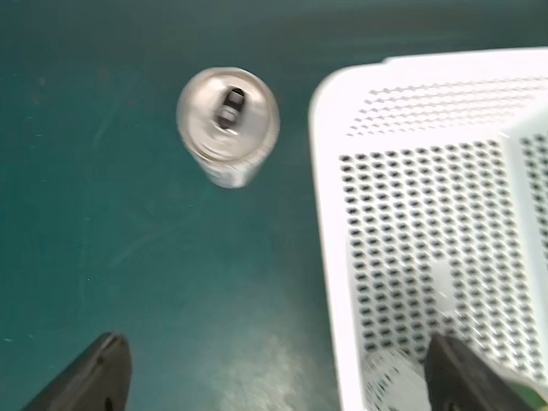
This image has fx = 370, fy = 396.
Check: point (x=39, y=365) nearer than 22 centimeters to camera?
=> No
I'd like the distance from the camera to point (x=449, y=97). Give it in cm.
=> 27.6 centimeters
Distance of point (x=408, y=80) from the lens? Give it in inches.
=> 9.9 inches
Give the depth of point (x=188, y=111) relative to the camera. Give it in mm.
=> 204 millimeters
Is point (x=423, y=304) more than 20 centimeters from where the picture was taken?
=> Yes
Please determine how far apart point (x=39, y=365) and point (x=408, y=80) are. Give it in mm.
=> 360 millimeters
